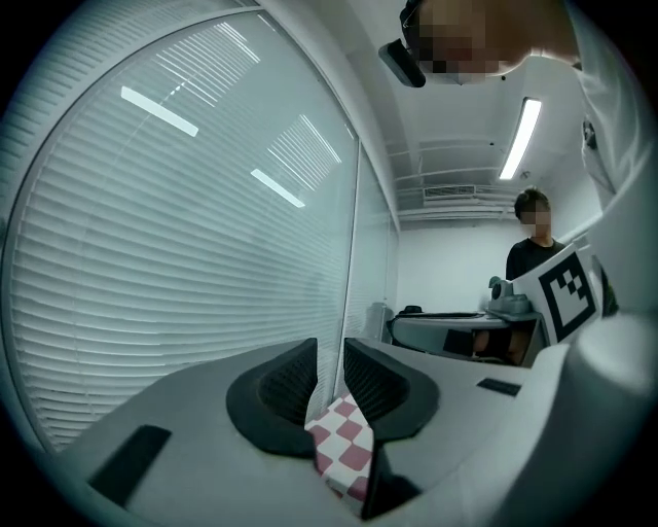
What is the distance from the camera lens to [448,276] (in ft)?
7.675

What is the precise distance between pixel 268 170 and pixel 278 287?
0.345m

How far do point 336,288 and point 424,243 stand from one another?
2681 millimetres

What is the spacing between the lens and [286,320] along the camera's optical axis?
1.525 feet

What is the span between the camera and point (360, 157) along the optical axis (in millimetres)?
1025

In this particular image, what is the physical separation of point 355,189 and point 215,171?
0.808 metres

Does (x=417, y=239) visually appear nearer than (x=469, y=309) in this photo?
No

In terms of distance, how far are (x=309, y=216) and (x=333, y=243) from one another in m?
0.191

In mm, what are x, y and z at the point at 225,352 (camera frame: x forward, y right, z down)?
(294, -247, 220)

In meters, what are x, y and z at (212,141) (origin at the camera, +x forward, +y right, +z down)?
(0.247, -0.266, -0.268)

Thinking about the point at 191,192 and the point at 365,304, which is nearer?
the point at 191,192

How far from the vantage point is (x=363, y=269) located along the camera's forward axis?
1.032 m

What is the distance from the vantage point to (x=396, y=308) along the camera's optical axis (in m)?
2.637

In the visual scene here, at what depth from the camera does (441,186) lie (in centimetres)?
201.8

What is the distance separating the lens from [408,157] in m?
2.085

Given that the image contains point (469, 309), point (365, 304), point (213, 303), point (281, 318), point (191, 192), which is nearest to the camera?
point (191, 192)

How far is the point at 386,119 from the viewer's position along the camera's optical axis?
1.617 metres
